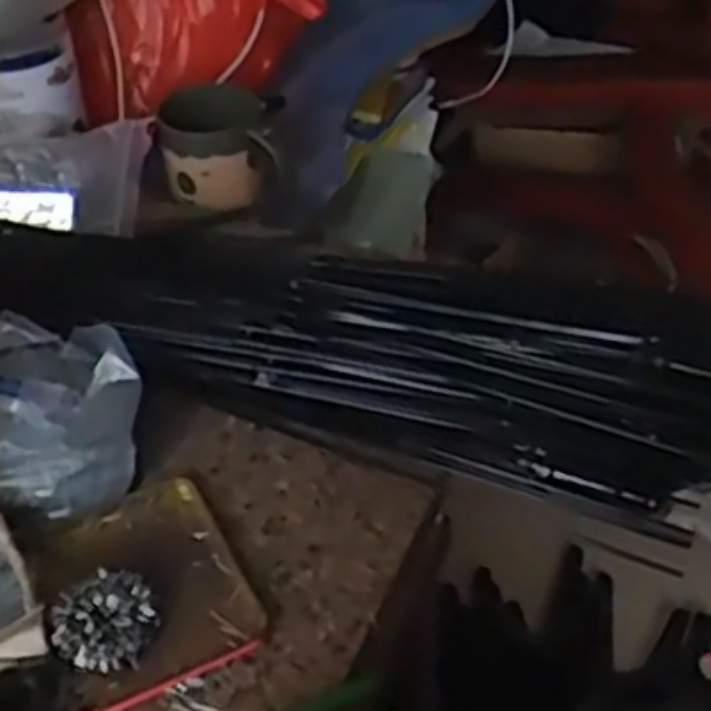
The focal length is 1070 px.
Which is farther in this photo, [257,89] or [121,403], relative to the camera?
[257,89]

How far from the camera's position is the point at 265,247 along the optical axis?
781 millimetres

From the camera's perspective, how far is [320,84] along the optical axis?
1.020m

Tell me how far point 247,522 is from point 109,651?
0.361ft

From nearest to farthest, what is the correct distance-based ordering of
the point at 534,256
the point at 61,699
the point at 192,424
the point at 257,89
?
the point at 61,699
the point at 192,424
the point at 257,89
the point at 534,256

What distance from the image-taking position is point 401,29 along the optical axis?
4.404 ft

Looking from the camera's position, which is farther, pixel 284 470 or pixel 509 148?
pixel 509 148

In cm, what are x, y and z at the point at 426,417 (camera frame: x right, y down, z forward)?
(4.1, 3.6, 62.6)

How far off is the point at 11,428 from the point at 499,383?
0.272 m

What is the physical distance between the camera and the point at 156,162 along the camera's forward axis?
852 millimetres

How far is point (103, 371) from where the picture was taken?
611 millimetres

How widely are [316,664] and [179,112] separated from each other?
1.597 ft

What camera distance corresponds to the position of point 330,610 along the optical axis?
55.1 cm

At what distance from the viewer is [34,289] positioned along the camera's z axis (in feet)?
2.203

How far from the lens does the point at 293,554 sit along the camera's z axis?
580 millimetres

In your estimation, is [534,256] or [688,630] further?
[534,256]

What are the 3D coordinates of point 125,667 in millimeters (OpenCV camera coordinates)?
(-111, 150, 522)

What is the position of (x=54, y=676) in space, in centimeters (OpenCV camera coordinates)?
(-14.5, 15.4, 51.9)

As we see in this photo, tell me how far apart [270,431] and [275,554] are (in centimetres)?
9.1

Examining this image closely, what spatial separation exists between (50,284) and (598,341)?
343 mm

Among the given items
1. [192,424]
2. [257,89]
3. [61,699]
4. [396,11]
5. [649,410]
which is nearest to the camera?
[61,699]

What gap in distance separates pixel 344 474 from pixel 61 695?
0.640 feet

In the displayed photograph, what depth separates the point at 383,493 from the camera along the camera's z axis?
609mm
